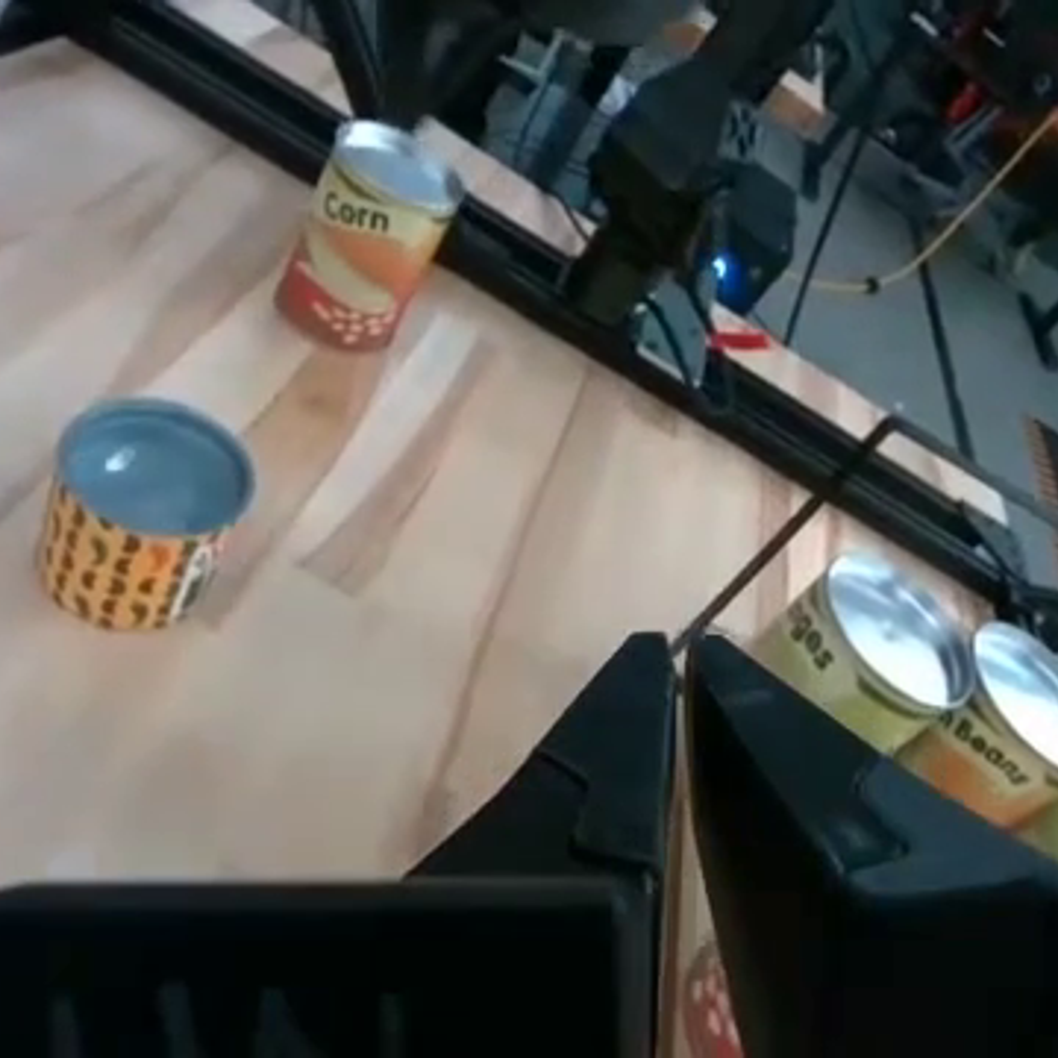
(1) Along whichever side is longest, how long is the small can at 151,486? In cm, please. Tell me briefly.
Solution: Roughly 8.4 cm.
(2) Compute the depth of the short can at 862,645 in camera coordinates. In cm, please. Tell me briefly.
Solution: 32.9 cm.
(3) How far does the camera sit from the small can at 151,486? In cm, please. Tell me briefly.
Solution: Around 32.8 cm.
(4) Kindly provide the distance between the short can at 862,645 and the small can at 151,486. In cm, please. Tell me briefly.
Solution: Looks like 25.1 cm.
